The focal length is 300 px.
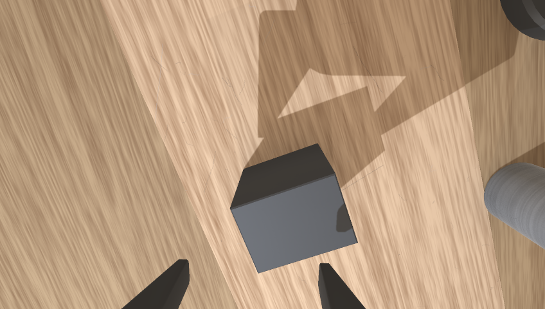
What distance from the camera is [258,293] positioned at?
271mm

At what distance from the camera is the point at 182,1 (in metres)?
0.210

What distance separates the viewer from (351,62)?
0.219 meters

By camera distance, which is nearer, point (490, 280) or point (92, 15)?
point (92, 15)

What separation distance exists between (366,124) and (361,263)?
0.122 metres

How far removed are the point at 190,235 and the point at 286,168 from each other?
115 mm

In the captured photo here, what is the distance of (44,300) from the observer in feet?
0.910

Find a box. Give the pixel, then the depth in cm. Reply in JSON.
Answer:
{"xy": [291, 209], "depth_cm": 16.9}

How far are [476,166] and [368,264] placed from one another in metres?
0.118

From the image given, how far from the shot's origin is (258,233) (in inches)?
6.81

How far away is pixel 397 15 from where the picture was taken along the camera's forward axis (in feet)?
0.691

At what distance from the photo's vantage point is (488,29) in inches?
8.38

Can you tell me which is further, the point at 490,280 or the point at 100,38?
the point at 490,280

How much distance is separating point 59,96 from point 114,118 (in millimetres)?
43

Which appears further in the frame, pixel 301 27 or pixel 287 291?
pixel 287 291

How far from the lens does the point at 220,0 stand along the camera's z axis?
8.25 inches

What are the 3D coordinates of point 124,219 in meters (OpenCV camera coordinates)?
(-0.125, 0.055, 0.255)

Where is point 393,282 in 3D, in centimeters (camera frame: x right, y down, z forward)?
(10.6, 11.3, 26.7)
